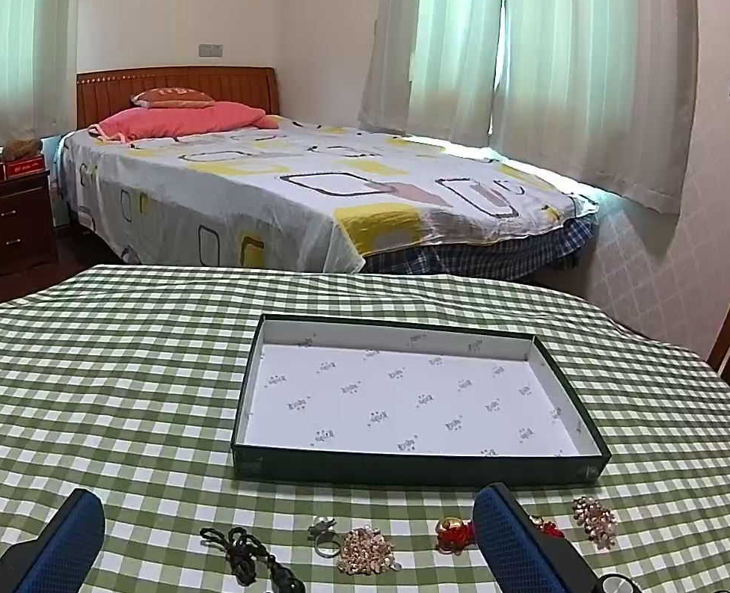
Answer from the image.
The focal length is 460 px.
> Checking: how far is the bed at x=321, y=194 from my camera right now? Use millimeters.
917
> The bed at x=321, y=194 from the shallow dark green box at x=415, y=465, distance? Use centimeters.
68.4
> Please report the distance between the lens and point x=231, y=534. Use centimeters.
27.4
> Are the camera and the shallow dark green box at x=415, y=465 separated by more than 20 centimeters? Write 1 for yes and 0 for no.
1
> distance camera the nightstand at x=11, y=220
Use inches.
65.7
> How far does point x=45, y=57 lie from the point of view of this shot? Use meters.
1.715
